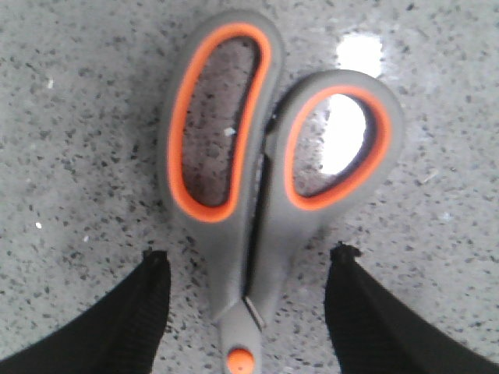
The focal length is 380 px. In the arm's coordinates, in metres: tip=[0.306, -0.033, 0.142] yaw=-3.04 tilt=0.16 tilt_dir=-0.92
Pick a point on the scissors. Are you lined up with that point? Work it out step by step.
Scissors: at (232, 230)
Going straight down, the gripper lands at: (252, 255)
Offset right in the picture ≈ -0.007 m
Offset up in the picture ≈ 0.009 m
Picture right, in the arm's axes = (cos(yaw), sin(yaw)) = (cos(-3.04), sin(-3.04)) = (-0.995, -0.101)
Picture up, in the arm's axes = (-sin(yaw), cos(yaw)) = (0.101, -0.995)
Move = offset right × picture right + offset up × picture up = -0.007 × (-0.995, -0.101) + 0.009 × (0.101, -0.995) = (0.008, -0.008) m
Goal = tip + move = (0.306, -0.033) + (0.008, -0.008) = (0.314, -0.041) m
Distance to move = √(0.008² + (-0.008)²) = 0.011 m
Lined up (within 0.02 m)? 0.011 < 0.02, so yes
